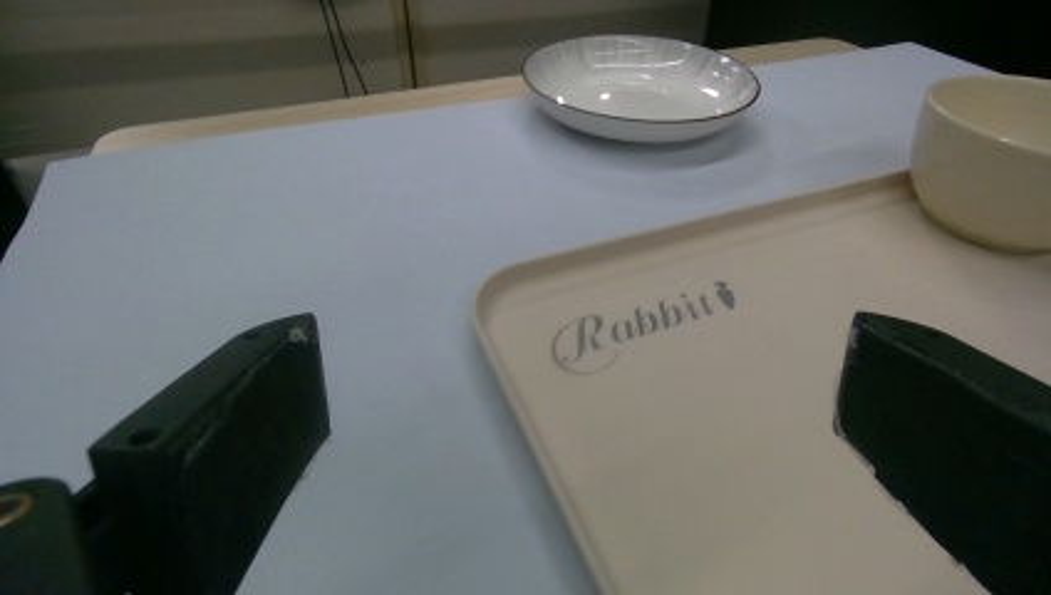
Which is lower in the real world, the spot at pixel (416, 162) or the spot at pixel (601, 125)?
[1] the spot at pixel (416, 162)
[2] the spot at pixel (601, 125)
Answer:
1
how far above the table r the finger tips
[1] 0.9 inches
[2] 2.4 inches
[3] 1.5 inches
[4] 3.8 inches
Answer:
4
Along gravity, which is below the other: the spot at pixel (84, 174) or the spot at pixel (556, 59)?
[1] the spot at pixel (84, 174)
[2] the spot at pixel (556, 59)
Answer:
1
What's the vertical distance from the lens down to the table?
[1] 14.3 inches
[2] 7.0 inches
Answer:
2
